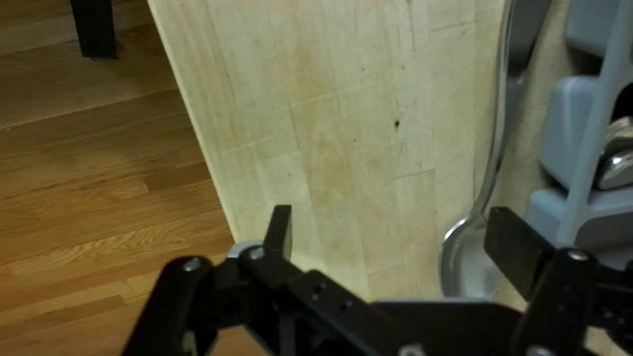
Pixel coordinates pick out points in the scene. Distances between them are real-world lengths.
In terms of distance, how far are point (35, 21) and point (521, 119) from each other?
3.545ft

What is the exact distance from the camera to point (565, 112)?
177 mm

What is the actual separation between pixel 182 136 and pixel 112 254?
1.571ft

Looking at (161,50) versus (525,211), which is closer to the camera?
(525,211)

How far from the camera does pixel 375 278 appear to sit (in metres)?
0.224

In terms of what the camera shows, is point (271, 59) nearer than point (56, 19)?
Yes

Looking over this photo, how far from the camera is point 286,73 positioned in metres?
0.163

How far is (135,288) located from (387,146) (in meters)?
1.326

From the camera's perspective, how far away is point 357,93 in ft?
0.567

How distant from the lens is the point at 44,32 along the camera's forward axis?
0.874m

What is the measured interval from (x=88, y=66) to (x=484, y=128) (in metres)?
1.028

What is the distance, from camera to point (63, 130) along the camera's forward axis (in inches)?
38.63

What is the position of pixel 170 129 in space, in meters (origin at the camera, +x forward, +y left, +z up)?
(1.036, 0.423, 0.142)

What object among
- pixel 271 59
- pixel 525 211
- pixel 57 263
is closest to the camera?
pixel 271 59

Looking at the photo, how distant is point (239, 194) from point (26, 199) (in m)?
1.175

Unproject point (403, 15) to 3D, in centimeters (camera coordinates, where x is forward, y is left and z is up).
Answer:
(16.1, -3.7, 7.3)

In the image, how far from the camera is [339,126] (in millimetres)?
178

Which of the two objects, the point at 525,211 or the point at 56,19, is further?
the point at 56,19

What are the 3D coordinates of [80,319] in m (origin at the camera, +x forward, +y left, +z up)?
(1.269, 0.833, -0.491)

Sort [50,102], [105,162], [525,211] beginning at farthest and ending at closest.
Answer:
[105,162], [50,102], [525,211]

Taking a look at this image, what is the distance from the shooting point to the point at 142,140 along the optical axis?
1034mm

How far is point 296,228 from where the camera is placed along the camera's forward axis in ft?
0.653

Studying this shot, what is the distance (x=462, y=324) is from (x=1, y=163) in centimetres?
127.3
